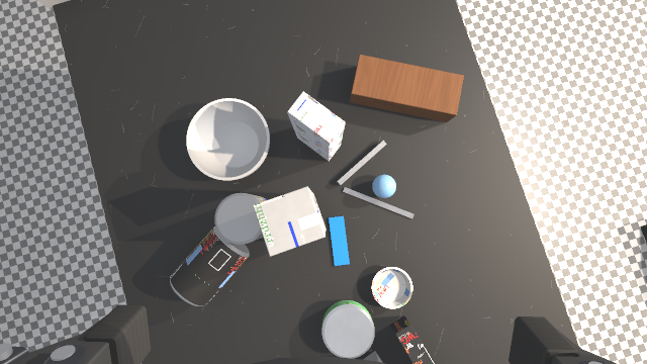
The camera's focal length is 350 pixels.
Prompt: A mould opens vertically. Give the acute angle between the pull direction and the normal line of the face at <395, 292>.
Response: Around 1°

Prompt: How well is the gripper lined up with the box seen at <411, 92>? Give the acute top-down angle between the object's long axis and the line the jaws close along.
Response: Around 11°

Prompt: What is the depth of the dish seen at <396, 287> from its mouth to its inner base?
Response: Around 1.5 centimeters

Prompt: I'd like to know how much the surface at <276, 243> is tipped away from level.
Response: Around 0°

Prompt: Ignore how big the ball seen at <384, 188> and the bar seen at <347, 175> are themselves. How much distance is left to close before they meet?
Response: Around 3.1 centimeters

